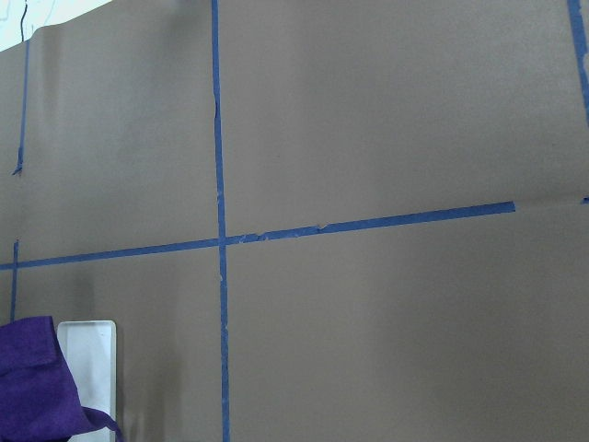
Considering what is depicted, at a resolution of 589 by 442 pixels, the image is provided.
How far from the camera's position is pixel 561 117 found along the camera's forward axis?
0.387 meters

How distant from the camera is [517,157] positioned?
398 millimetres

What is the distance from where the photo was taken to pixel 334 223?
1.531 feet

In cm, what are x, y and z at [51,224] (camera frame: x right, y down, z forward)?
(-38.1, 0.7, 66.5)

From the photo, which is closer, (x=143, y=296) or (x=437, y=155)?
(x=437, y=155)

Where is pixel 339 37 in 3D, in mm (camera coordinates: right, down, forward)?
(50, -212, 494)

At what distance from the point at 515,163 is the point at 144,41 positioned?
0.534 meters

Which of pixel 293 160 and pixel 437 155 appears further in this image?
pixel 293 160

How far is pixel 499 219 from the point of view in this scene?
1.305 ft

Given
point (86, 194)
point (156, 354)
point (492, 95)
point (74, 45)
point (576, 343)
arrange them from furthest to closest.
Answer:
point (74, 45) → point (86, 194) → point (156, 354) → point (492, 95) → point (576, 343)

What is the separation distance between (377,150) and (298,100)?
119mm

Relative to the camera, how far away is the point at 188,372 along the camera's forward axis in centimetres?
52.1

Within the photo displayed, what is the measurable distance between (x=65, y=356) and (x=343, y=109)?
0.519 metres

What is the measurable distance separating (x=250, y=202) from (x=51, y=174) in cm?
37.7

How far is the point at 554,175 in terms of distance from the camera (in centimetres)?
38.3

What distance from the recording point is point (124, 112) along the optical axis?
0.628m

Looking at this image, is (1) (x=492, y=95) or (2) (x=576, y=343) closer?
(2) (x=576, y=343)

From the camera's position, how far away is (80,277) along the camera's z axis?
2.043 ft

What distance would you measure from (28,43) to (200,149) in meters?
0.457

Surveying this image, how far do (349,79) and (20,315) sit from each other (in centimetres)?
61.1

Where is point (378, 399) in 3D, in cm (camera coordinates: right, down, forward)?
(8.2, 17.8, 42.2)

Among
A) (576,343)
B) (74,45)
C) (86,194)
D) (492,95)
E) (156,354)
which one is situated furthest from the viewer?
(74,45)

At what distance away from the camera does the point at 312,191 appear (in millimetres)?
483
